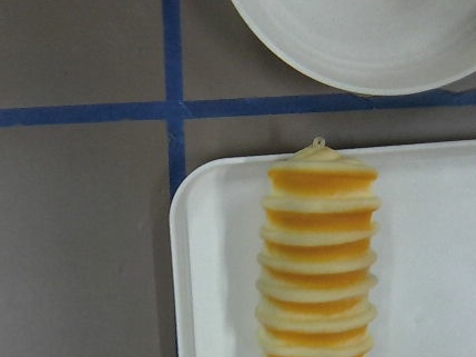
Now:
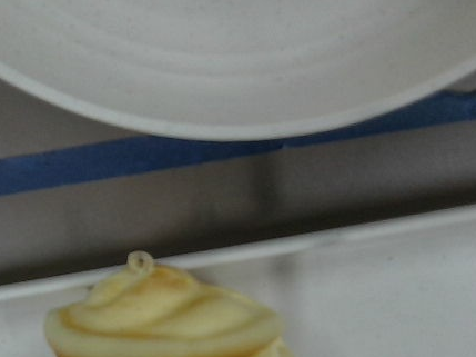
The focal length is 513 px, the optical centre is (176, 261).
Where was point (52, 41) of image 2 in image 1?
[291, 46]
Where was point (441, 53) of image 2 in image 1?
[450, 70]
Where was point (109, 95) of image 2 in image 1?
[317, 70]
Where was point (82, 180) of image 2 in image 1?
[279, 113]
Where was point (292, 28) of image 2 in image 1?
[386, 54]
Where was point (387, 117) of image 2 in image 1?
[421, 99]
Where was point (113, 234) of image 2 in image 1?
[288, 141]
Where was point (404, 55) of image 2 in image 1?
[434, 69]
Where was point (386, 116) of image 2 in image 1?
[420, 99]
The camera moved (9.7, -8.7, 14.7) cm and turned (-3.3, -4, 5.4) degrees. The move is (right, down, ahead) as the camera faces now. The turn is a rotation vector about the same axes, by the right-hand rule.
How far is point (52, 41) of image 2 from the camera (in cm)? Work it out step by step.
Match in image 1: (291, 46)
Lens distortion: small
With the camera's turn undone = (291, 46) rotated by (3.3, 4, -5.4) degrees = (310, -6)
Disparity in x = 310 - 52 = 258 px
Pixels from centre = 310 - 176 = 134 px
Depth = (focal length · move right - pixels from centre · move ahead) / disparity = (513 · 9.7 - 134 · 14.7) / 258 = (4976.1 - 1969.8) / 258 = 3006.3 / 258 = 11.7 cm
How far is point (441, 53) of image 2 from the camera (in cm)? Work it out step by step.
Match in image 1: (450, 70)
Lens distortion: small
With the camera's turn undone = (450, 70) rotated by (3.3, 4, -5.4) degrees = (483, -2)
Disparity in y = -2 - 53 = -55 px
Pixels from centre = -2 - 261 = -263 px
Depth = (focal length · move down - pixels from centre · move ahead) / disparity = (513 · (-8.7) - (-263) · 14.7) / (-55) = (-4463.1 - (-3866.1)) / (-55) = -597 / (-55) = 10.9 cm
